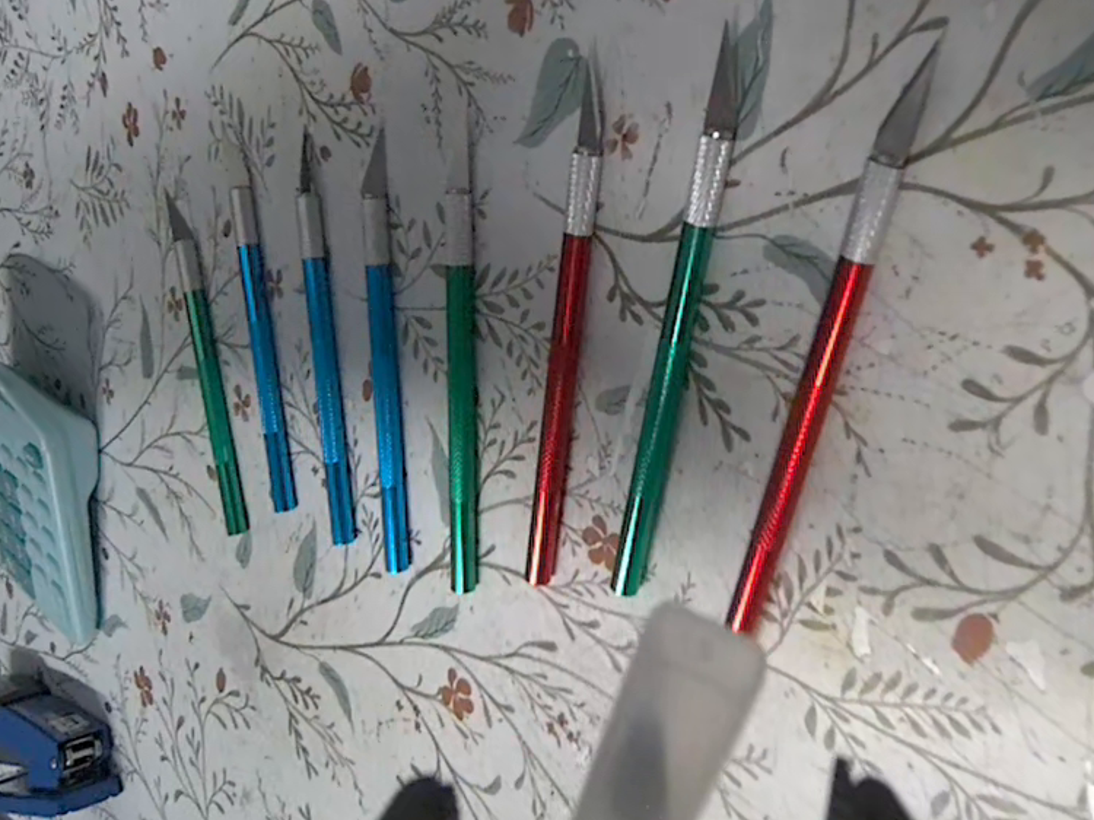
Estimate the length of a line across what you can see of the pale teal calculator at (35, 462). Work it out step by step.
Actual span ≈ 13.4 cm
Opposite edges: (2, 363), (93, 634)
Span in the image = √((93 - 2)² + (634 - 363)²) = 286 px
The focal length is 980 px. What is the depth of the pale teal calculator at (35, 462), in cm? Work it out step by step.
Distance from the camera = focal length × actual span / span in the image = 980 × 13.4 / 286 = 45.9 cm
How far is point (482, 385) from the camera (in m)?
0.293
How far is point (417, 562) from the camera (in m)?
0.320
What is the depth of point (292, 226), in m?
0.352
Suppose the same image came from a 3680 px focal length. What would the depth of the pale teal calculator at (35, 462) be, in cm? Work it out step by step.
Distance from the camera = focal length × actual span / span in the image = 3680 × 13.4 / 286 = 172.4 cm
